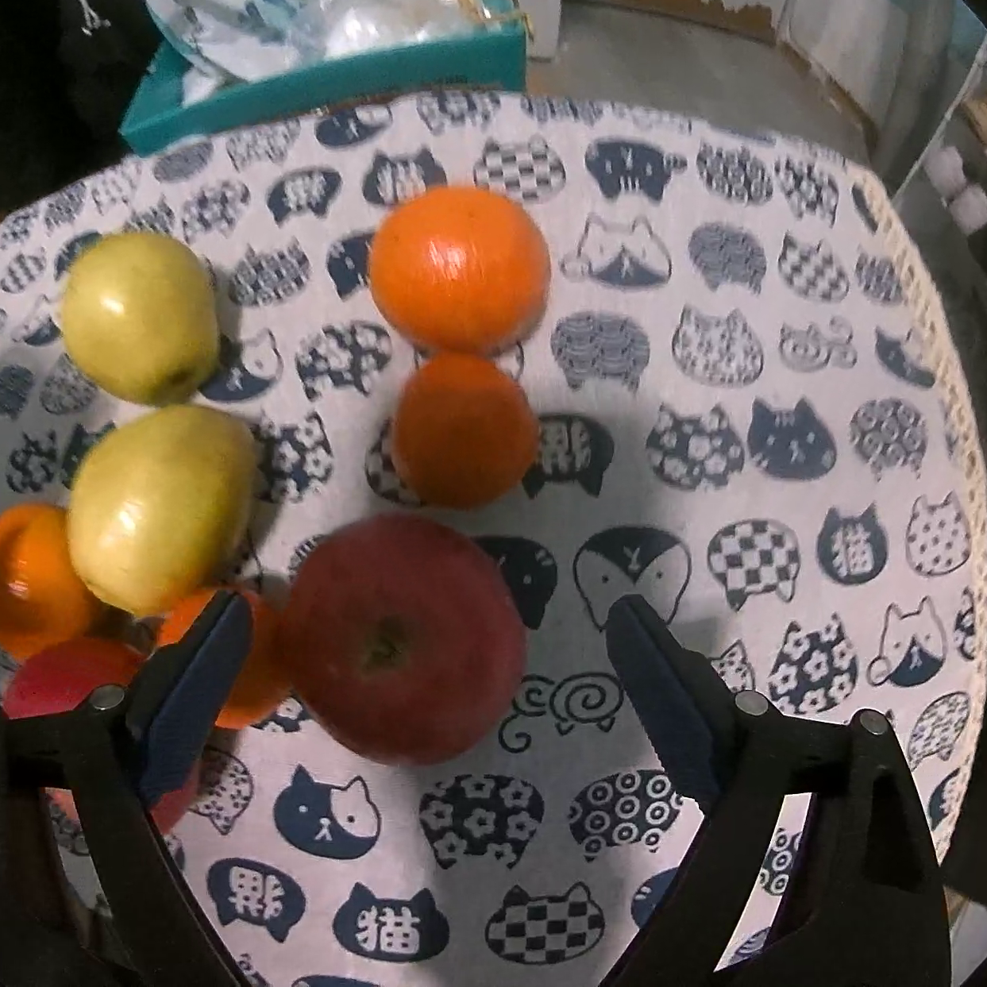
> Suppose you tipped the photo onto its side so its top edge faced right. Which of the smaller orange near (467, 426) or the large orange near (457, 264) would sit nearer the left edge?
the smaller orange
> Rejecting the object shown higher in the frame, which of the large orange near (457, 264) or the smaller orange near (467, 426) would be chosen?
the smaller orange
